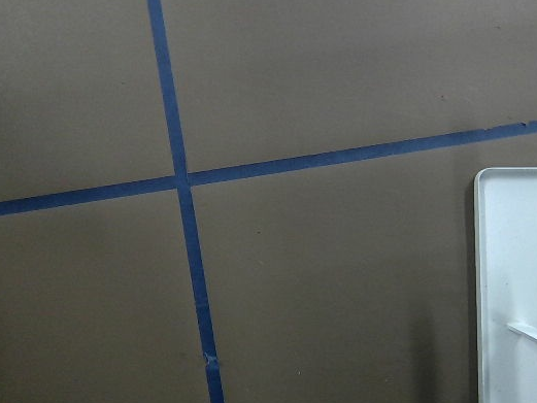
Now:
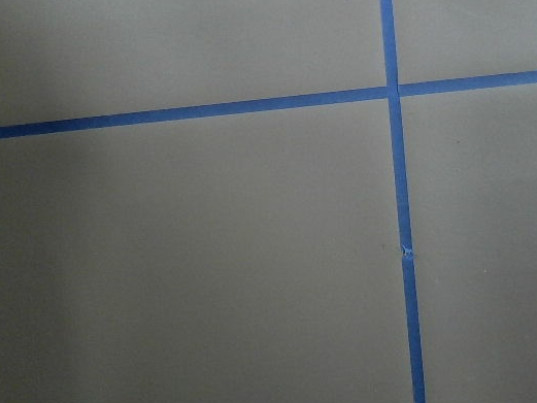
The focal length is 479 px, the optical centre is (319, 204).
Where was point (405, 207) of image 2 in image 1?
[205, 309]
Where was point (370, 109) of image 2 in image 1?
[160, 201]
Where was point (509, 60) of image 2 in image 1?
[306, 141]
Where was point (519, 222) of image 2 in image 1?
[332, 315]
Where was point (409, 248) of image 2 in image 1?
[213, 356]
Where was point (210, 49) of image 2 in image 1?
out of view
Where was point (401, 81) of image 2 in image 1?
[190, 170]
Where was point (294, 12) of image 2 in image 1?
[65, 99]
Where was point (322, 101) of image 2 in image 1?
[102, 196]
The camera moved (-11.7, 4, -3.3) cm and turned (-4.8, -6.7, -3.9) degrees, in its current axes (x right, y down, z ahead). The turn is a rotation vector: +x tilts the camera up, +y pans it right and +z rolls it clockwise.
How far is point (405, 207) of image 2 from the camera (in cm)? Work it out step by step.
In image 1: (205, 309)
Lens distortion: small
Without the rotation = (205, 309) rotated by (4.8, 6.7, 3.9) degrees = (259, 260)
Disparity in x = 259 − 405 = -146 px
Pixels from centre = 259 − 319 = -60 px
Depth = (focal length × move right − pixels from centre × move ahead) / disparity = (479 × (-11.7) − (-60) × (-3.3)) / (-146) = (-5604.3 − 198) / (-146) = -5802.3 / (-146) = 39.7 cm
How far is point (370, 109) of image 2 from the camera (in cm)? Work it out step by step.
In image 1: (160, 201)
Lens distortion: small
Without the rotation = (160, 201) rotated by (4.8, 6.7, 3.9) degrees = (221, 153)
Disparity in x = 221 − 370 = -149 px
Pixels from centre = 221 − 319 = -98 px
Depth = (focal length × move right − pixels from centre × move ahead) / disparity = (479 × (-11.7) − (-98) × (-3.3)) / (-149) = (-5604.3 − 323.4) / (-149) = -5927.7 / (-149) = 39.8 cm
